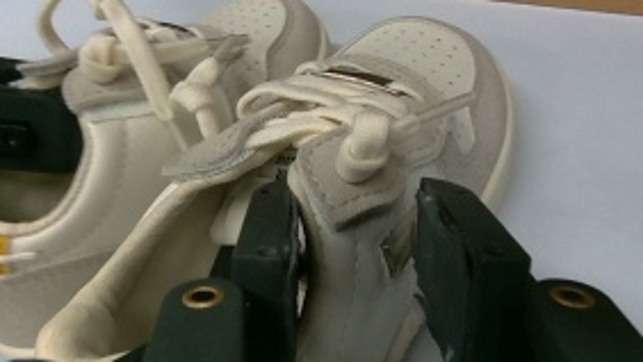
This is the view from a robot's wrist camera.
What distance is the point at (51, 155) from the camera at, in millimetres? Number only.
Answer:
125
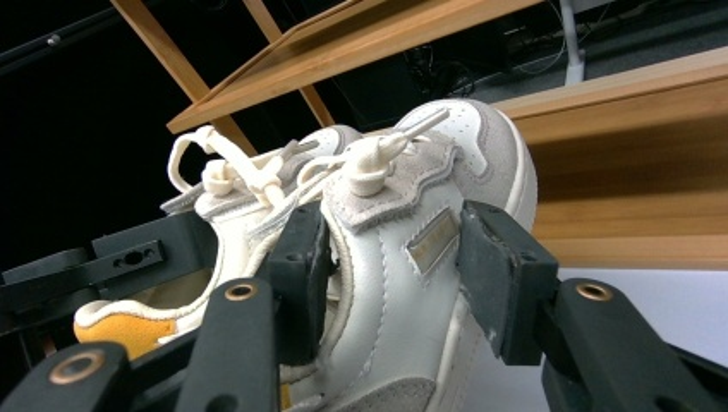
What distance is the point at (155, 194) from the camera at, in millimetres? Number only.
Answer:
1128
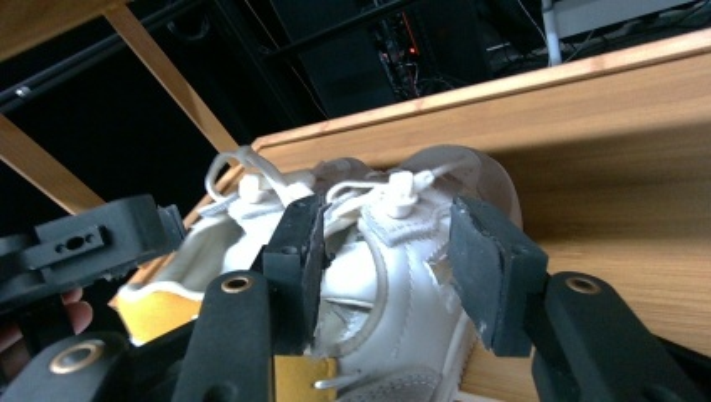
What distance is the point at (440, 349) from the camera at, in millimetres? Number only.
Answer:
90
